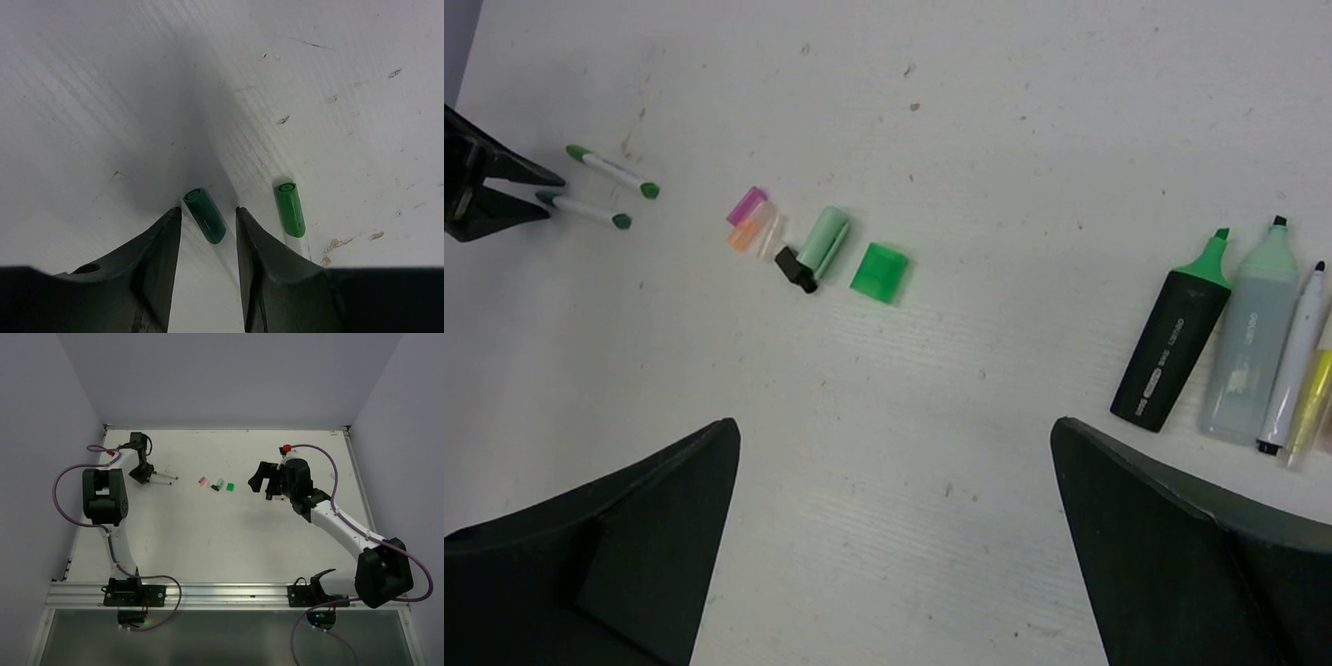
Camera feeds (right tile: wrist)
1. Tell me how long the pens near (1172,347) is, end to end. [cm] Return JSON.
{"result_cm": 9.9}
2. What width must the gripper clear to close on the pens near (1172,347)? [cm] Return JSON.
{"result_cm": 2.7}
